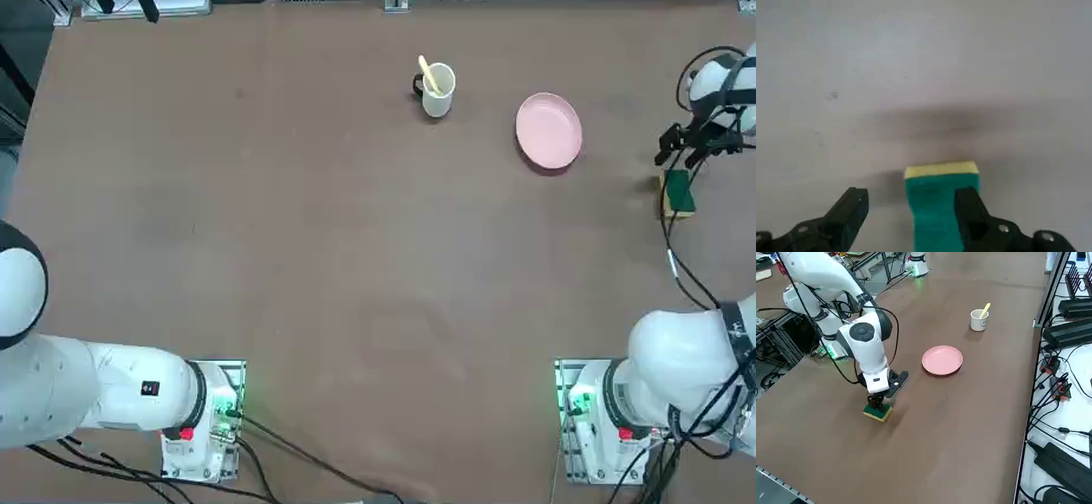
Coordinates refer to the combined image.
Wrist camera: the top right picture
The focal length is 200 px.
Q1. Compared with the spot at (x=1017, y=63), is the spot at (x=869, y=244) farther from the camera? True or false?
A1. true

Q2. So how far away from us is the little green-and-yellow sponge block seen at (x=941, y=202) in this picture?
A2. 0.186 metres

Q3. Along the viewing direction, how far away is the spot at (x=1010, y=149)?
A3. 0.206 metres

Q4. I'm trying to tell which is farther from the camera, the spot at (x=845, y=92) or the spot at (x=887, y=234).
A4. the spot at (x=887, y=234)

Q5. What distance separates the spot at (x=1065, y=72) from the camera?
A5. 0.191 metres

